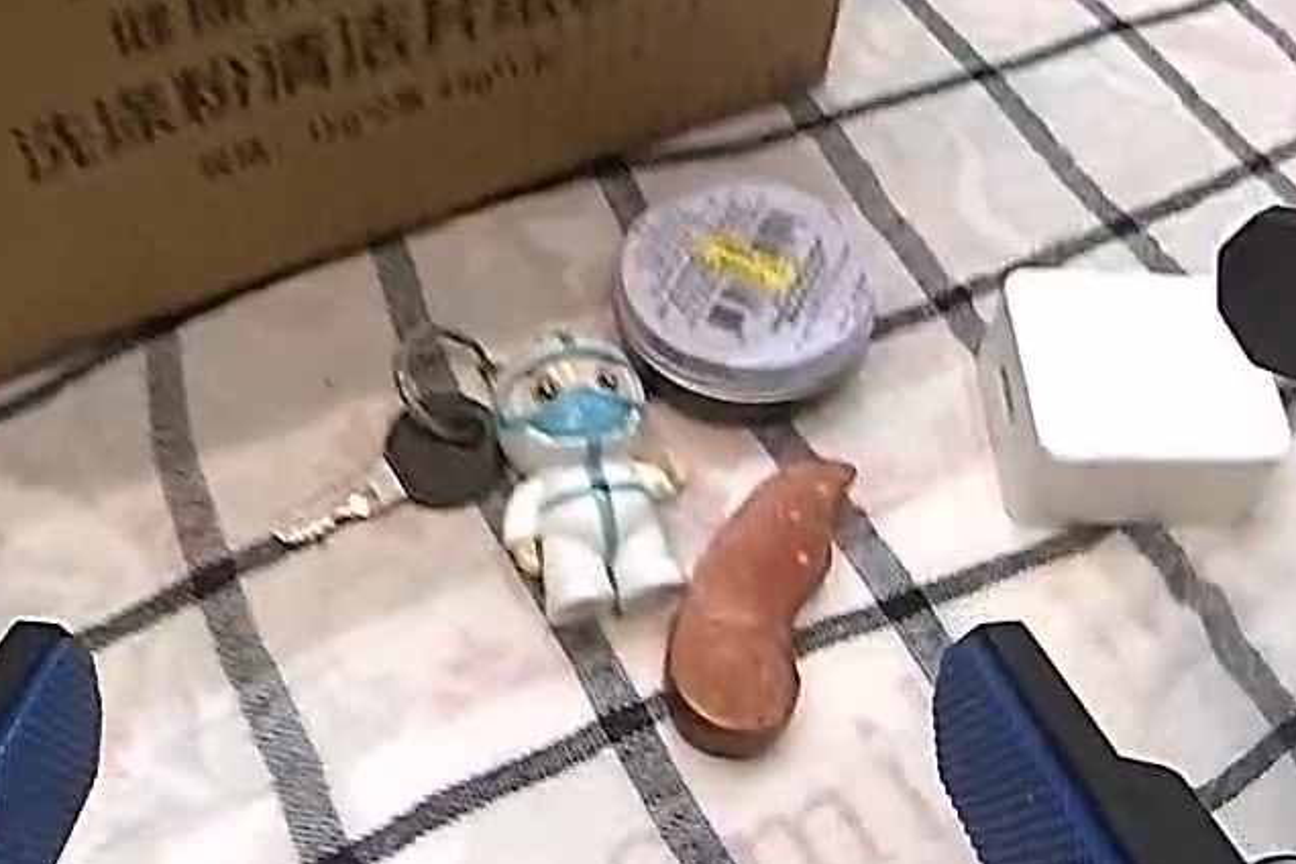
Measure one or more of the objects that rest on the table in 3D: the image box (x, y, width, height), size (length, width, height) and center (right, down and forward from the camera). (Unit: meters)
white figurine keychain: [491, 330, 196, 298], [0.043, 0.028, 0.025], [-0.010, 0.010, 0.212] m

